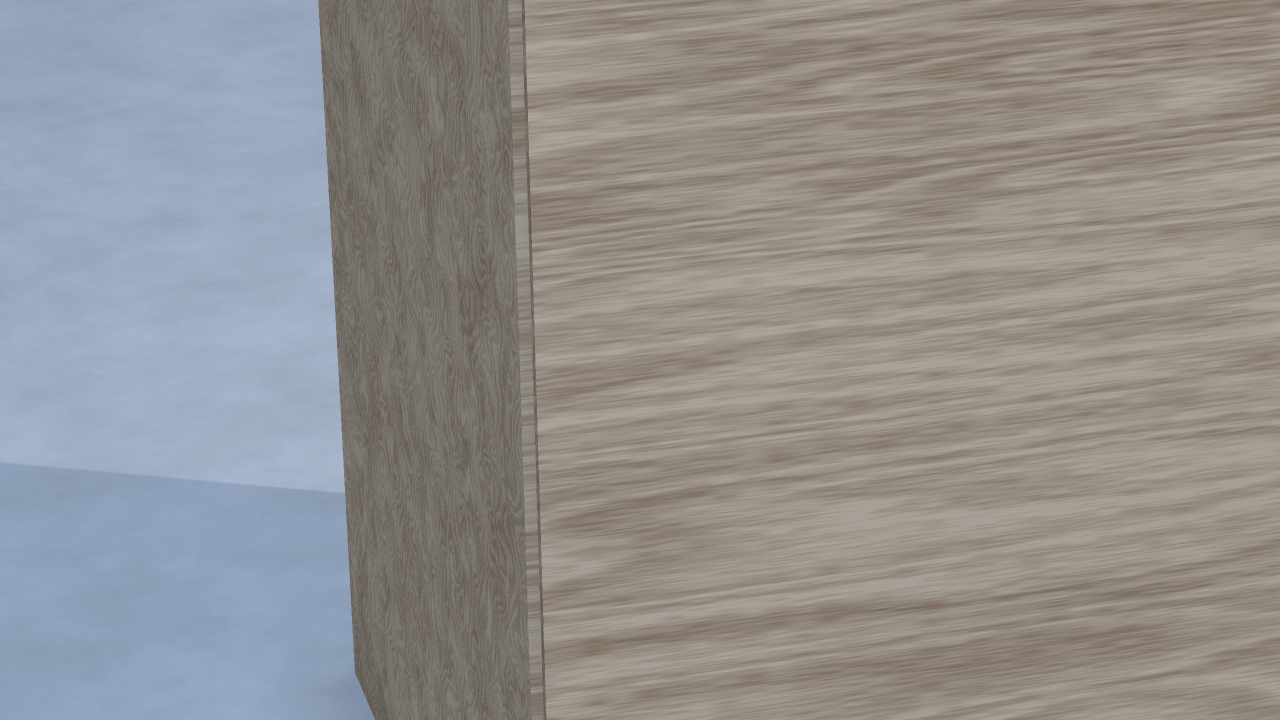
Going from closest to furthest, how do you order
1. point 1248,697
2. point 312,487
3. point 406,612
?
point 1248,697, point 406,612, point 312,487

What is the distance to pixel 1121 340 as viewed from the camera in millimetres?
1050

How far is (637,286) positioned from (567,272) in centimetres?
2.1

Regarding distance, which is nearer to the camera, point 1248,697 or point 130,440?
point 1248,697

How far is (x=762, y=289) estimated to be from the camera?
101.3 cm

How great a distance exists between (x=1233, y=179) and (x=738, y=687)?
207 millimetres

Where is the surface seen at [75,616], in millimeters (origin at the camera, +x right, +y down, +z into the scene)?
(-223, 101, 1419)

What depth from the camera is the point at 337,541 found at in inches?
58.12

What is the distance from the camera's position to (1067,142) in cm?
102.1

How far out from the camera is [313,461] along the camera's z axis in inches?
60.95

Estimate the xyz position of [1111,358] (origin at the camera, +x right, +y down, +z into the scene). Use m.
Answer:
(0.138, 0.000, 1.052)

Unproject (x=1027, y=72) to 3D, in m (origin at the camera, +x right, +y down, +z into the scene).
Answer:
(0.109, -0.081, 1.009)

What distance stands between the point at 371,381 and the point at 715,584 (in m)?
0.24

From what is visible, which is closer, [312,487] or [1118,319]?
[1118,319]

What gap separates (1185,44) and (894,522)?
163mm

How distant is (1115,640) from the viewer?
1090 mm

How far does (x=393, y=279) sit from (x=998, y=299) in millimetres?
239

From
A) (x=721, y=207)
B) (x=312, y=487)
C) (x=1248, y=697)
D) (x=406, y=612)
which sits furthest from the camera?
(x=312, y=487)

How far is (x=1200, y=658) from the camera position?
1101 millimetres

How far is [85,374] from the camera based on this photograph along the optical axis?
163.9cm

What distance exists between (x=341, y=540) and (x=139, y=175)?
45.6 cm

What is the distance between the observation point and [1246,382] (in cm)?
106.7
